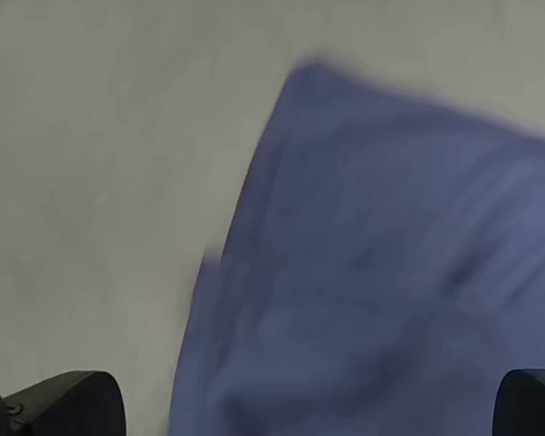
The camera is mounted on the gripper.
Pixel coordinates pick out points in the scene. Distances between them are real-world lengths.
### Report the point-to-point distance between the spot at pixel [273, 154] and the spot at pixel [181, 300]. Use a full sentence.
The straight-line distance between the spot at pixel [273, 154] and the spot at pixel [181, 300] is 126 millimeters.

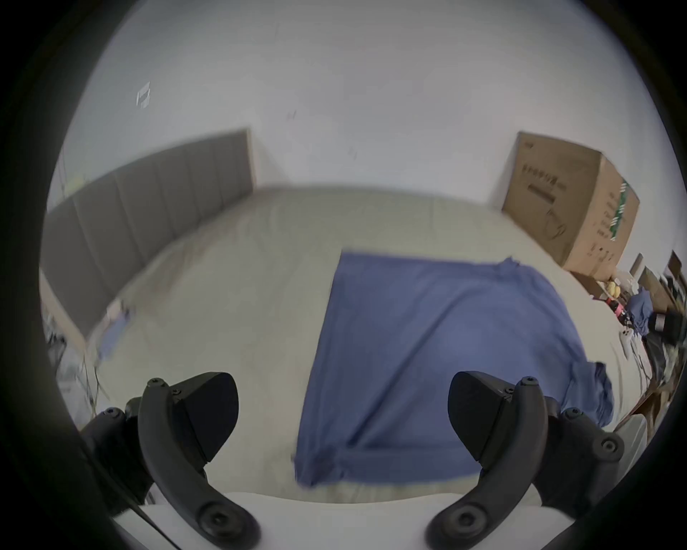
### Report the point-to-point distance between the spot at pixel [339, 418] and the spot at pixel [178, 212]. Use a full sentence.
The straight-line distance between the spot at pixel [339, 418] and the spot at pixel [178, 212] is 821 millimeters.

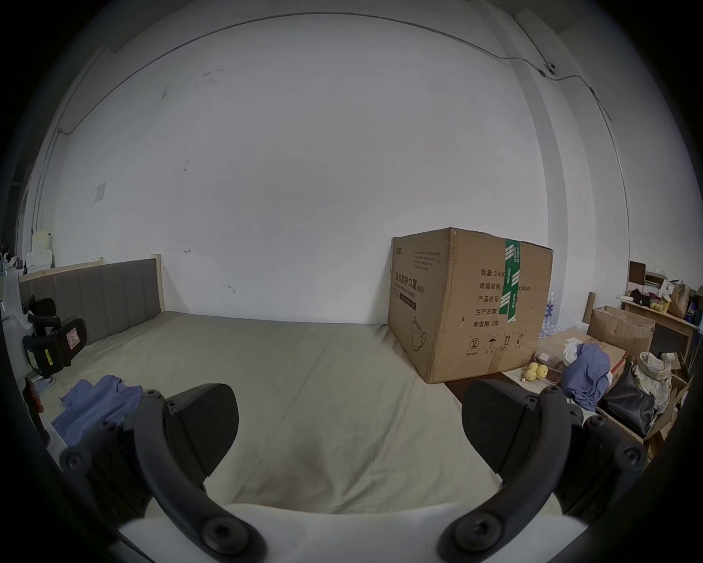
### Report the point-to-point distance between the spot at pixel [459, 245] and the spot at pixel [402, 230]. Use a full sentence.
The straight-line distance between the spot at pixel [459, 245] and the spot at pixel [402, 230] is 620 millimeters.

